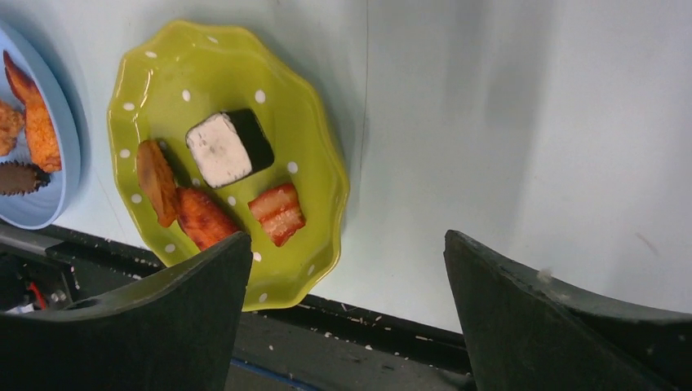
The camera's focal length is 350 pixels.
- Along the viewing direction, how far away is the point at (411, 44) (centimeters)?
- 17.8 centimeters
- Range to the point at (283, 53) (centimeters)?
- 20.7 centimeters
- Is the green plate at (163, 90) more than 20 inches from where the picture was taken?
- no
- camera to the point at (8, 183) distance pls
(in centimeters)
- 32.6 centimeters
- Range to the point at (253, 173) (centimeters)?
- 20.6 centimeters
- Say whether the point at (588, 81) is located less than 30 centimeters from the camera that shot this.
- yes
